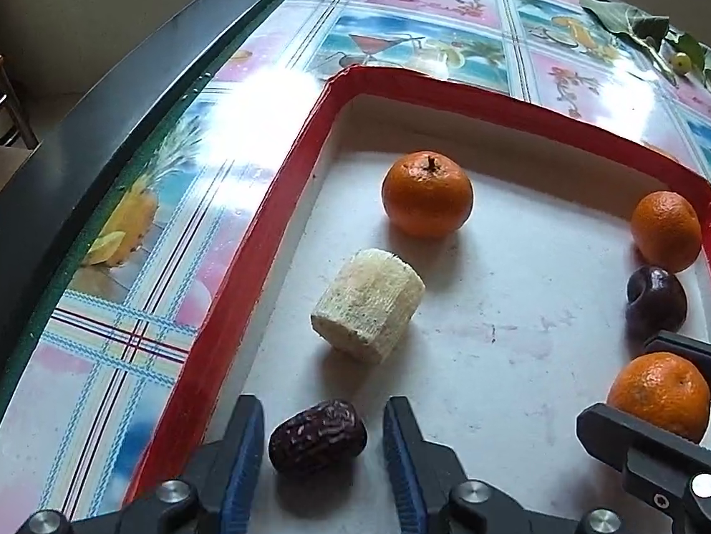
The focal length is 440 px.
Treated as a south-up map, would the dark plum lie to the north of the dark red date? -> no
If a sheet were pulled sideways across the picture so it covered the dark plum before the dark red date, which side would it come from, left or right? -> right
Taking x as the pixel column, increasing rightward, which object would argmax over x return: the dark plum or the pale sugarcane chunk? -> the dark plum
